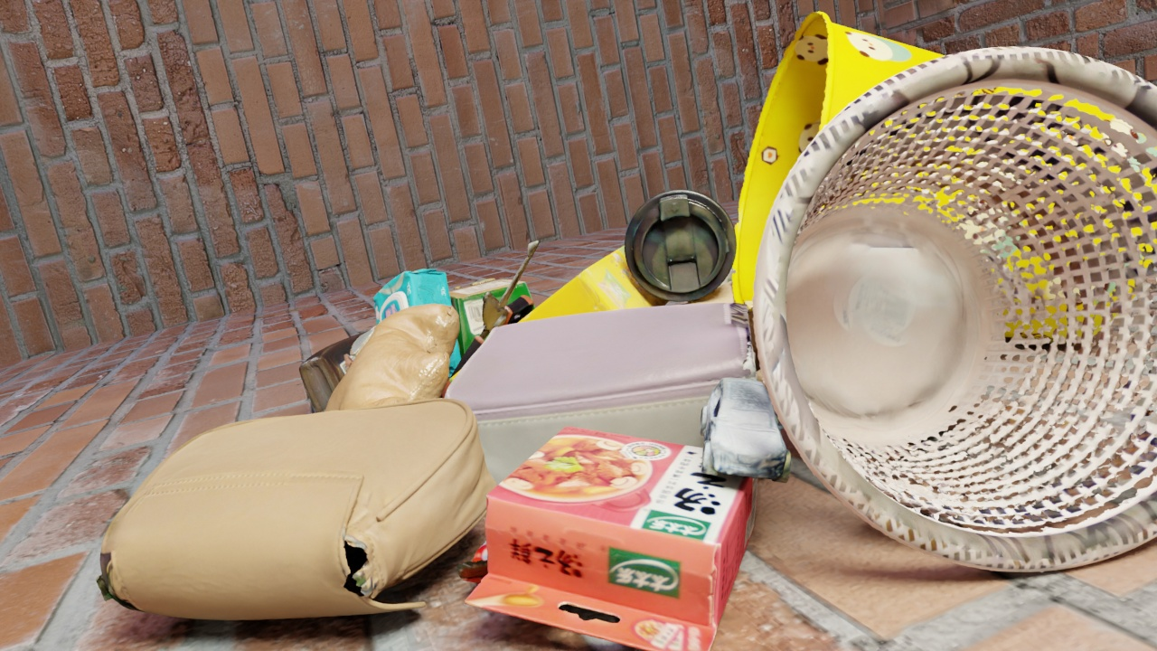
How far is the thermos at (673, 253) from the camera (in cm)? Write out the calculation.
Edges: (679, 190), (679, 301)
Actual size across the view ≈ 9.8 cm
Size in pixels = 301 − 190 = 111 px
Focal length ≈ 830 px
Depth = focal length × actual size ÷ size in pixels = 830 × 9.8 ÷ 111 = 73.3 cm
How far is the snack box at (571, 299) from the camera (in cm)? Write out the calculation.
Edges: (457, 367), (652, 301)
Actual size across the view ≈ 18.7 cm
Size in pixels = √((652 − 457)² + (367 − 301)²) = 206 px
Depth = focal length × actual size ÷ size in pixels = 830 × 18.7 ÷ 206 = 75.3 cm
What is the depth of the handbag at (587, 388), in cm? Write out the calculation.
Edges: (445, 394), (751, 341)
Actual size across the view ≈ 21.3 cm
Size in pixels = √((751 − 445)² + (394 − 341)²) = 311 px
Depth = focal length × actual size ÷ size in pixels = 830 × 21.3 ÷ 311 = 56.8 cm
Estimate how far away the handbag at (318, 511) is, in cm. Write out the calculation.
Edges: (101, 541), (485, 501)
Actual size across the view ≈ 21.8 cm
Size in pixels = √((485 − 101)² + (541 − 501)²) = 386 px
Depth = focal length × actual size ÷ size in pixels = 830 × 21.8 ÷ 386 = 46.9 cm
